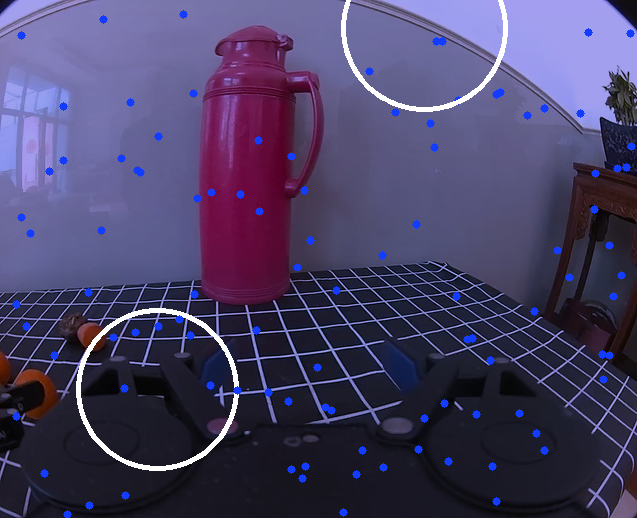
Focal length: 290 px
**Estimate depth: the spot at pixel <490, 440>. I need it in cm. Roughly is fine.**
5cm

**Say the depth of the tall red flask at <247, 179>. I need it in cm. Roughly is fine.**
35cm

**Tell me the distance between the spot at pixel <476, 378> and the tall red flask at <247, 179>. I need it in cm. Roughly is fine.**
34cm

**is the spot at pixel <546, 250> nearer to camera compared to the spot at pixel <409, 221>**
no

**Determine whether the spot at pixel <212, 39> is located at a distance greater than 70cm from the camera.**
no

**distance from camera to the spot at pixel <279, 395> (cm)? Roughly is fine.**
24cm

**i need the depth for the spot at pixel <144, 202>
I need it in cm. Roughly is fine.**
42cm

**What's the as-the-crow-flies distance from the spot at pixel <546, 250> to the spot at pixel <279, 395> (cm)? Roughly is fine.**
106cm

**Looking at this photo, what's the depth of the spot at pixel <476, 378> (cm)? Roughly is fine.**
8cm

